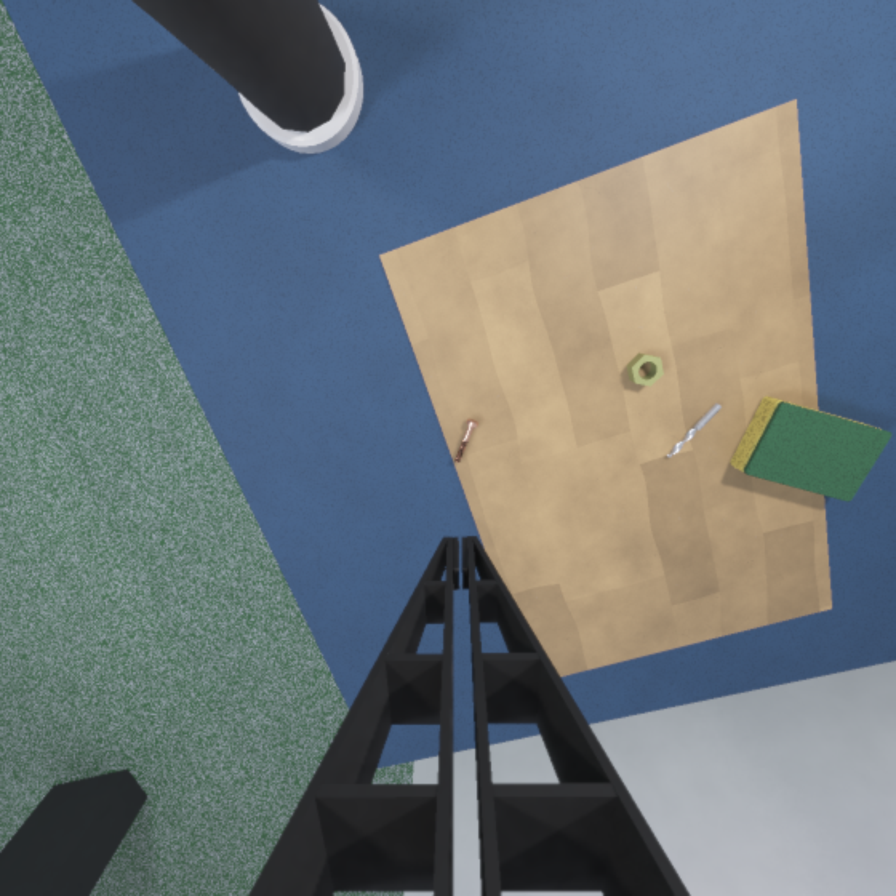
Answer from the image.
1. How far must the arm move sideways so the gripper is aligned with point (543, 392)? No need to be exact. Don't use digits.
Right by eight centimetres.
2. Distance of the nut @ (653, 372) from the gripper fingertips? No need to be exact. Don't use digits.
Thirty-three centimetres.
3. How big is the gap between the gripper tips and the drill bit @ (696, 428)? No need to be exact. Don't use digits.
Thirty-seven centimetres.
